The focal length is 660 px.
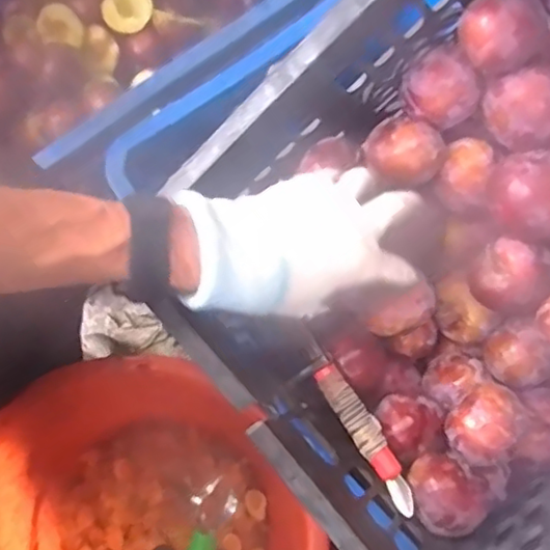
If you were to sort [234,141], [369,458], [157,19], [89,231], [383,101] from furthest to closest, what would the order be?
[157,19], [383,101], [369,458], [234,141], [89,231]

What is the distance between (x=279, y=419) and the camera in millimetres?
453

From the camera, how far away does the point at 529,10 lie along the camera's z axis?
45.4cm

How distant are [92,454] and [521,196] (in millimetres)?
538

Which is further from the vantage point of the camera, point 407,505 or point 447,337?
point 447,337

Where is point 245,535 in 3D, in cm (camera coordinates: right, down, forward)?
(-3.4, 29.9, 74.3)

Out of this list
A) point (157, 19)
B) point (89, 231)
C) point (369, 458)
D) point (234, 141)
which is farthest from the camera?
point (157, 19)

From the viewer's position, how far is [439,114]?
503mm

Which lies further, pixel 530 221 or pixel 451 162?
pixel 451 162

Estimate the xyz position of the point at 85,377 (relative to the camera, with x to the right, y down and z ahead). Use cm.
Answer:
(-16.3, 8.9, 56.1)

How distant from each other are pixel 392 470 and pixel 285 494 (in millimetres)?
285

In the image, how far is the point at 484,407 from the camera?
1.576ft

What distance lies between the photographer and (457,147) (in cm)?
51.9

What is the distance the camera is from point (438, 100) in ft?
1.62

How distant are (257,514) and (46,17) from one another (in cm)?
63.9

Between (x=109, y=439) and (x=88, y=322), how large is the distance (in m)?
0.17

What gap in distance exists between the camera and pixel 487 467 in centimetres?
49.9

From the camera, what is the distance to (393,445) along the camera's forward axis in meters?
0.52

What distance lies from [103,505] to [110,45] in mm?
543

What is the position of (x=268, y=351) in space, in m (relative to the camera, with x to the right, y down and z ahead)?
(-0.005, 0.059, 0.502)

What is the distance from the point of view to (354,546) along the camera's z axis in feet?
1.36

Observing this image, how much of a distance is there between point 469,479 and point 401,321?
0.13m
